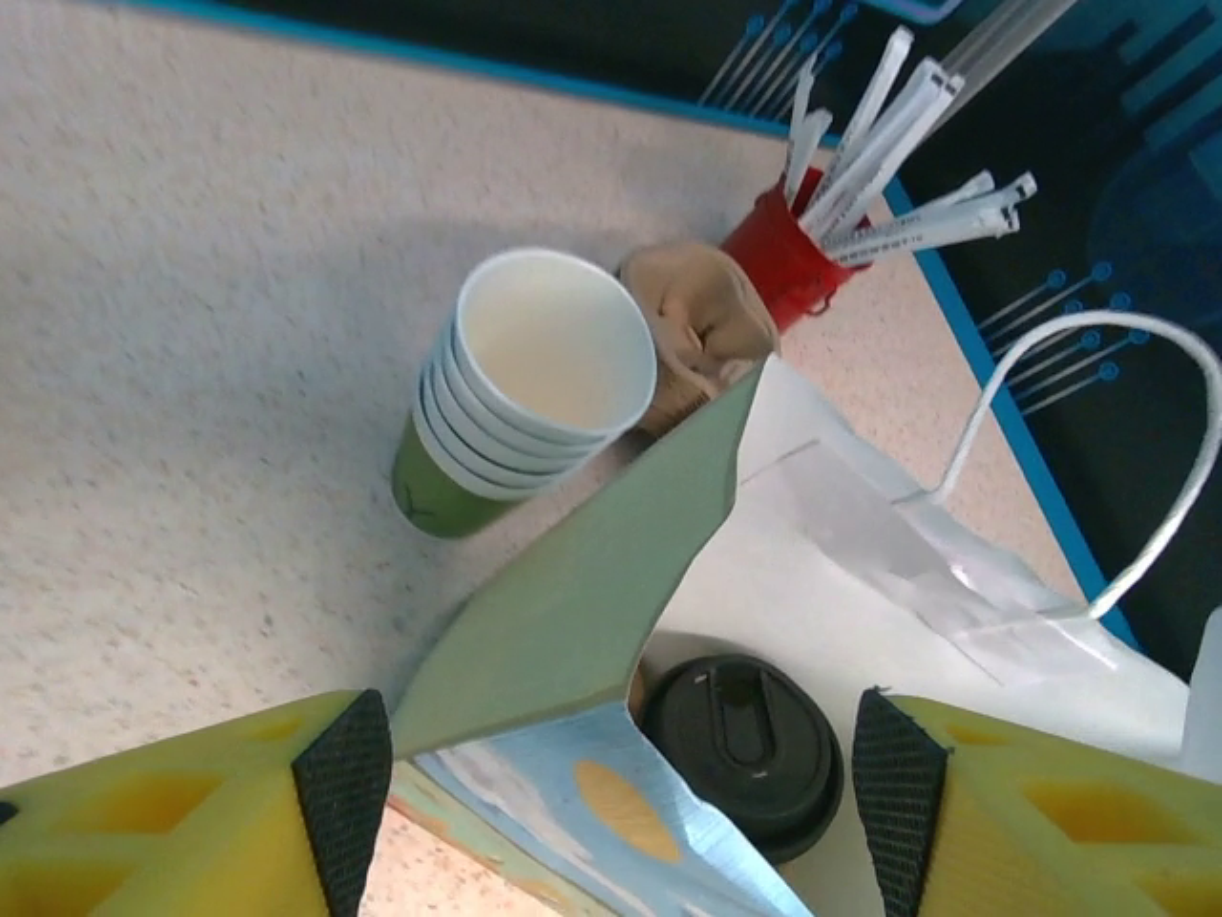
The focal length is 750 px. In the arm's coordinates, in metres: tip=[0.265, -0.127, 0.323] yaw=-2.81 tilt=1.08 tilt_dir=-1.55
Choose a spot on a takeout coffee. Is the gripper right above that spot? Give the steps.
Takeout coffee: pixel (743, 742)
Spot straight below the gripper: (283, 835)
Error right in the image ≈ 0.152 m
Error up in the image ≈ 0.035 m
Image right, in the arm's axes = (cos(yaw), sin(yaw)) = (cos(-2.81), sin(-2.81)) = (-0.946, -0.326)
Image up, in the arm's axes = (-sin(yaw), cos(yaw)) = (0.326, -0.946)
Move = error right * image right + error up * image up = 0.152 * (-0.946, -0.326) + 0.035 * (0.326, -0.946) = (-0.132, -0.083) m
New position = tip + move = (0.265, -0.127) + (-0.132, -0.083) = (0.133, -0.210) m
Length of the move = sqrt((-0.132)^2 + (-0.083)^2) = 0.156 m
Lined up (within 0.02 m)? 0.156 >= 0.02, so no
